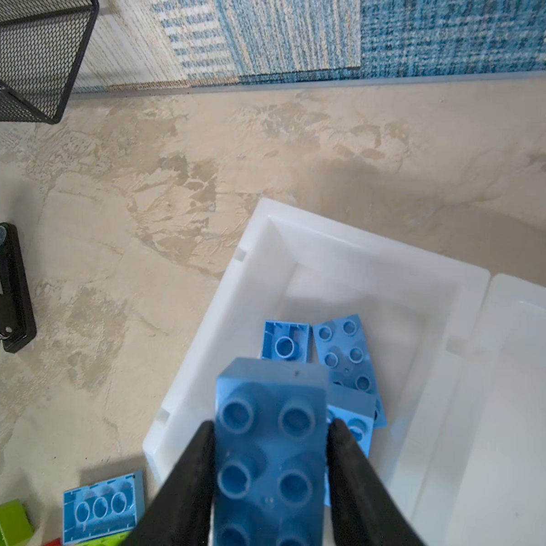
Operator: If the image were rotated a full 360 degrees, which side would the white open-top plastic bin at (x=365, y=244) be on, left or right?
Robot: right
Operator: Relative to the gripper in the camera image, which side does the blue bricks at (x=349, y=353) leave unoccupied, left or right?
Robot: left
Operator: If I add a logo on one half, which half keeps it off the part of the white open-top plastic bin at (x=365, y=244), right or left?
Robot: left
